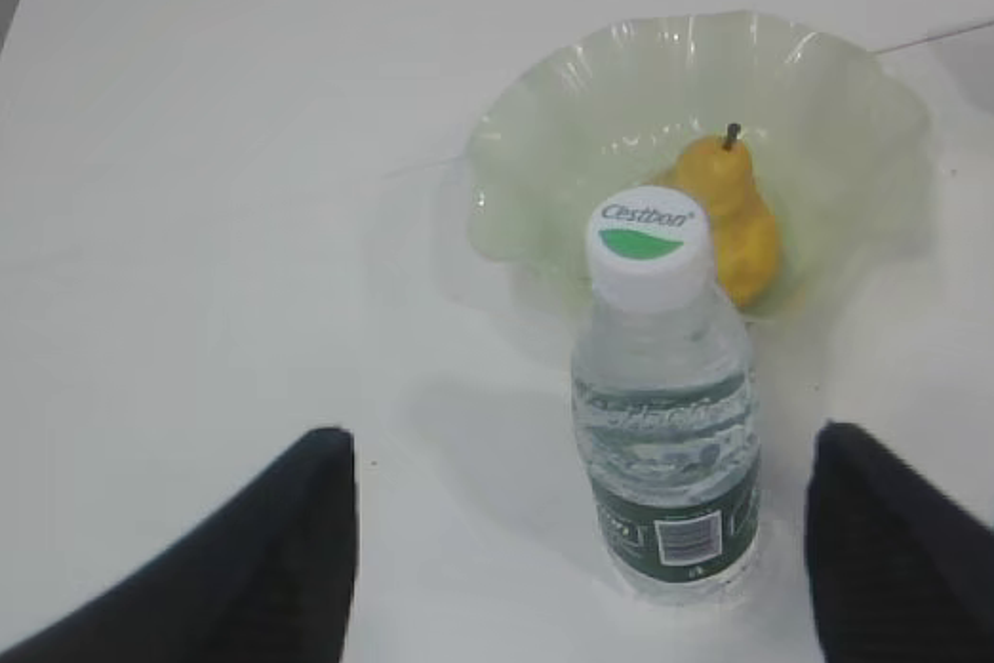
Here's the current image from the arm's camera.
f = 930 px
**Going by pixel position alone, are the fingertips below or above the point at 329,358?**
Below.

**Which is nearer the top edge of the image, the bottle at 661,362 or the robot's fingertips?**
The bottle at 661,362.

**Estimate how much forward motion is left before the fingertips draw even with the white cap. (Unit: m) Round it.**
0.12 m.

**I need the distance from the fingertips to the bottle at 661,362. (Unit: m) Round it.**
0.13 m.

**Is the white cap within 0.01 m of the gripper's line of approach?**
No.

